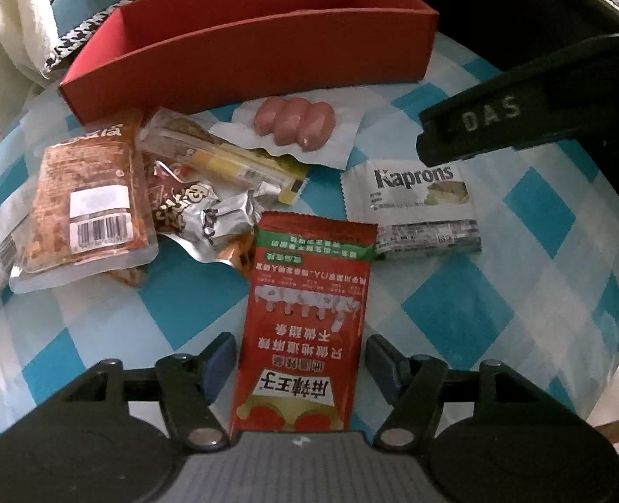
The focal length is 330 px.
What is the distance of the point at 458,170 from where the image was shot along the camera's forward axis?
0.19 metres

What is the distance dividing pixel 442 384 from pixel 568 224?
214 millimetres

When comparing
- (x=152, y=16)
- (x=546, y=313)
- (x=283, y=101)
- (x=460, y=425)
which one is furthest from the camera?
(x=152, y=16)

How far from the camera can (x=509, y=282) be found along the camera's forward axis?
0.603 ft

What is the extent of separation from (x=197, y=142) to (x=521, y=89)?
19.0cm

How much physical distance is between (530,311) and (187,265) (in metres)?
0.22

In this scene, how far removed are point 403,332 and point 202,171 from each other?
0.497ft

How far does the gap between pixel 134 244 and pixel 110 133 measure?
0.10 metres

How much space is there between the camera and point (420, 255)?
0.19 metres

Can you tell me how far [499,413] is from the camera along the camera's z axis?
0.06 metres

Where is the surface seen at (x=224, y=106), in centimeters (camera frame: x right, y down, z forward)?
(-6.6, -11.5, 23.6)

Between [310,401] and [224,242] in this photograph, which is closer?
[310,401]

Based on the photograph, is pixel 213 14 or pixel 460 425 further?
pixel 213 14

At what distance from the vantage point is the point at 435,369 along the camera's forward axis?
0.296ft

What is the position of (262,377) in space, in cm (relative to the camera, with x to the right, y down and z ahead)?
(-2.2, 5.9, 14.6)

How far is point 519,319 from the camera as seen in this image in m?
0.17

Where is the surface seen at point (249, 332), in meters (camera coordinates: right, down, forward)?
(-0.029, 0.038, 0.152)

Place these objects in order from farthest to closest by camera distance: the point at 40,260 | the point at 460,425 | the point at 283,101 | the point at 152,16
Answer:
the point at 152,16, the point at 283,101, the point at 40,260, the point at 460,425

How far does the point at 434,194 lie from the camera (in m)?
0.18

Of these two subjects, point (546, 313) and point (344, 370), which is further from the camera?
point (546, 313)

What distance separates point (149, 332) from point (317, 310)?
96 mm

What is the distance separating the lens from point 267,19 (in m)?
0.18

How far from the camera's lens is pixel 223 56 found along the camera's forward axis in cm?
19.6
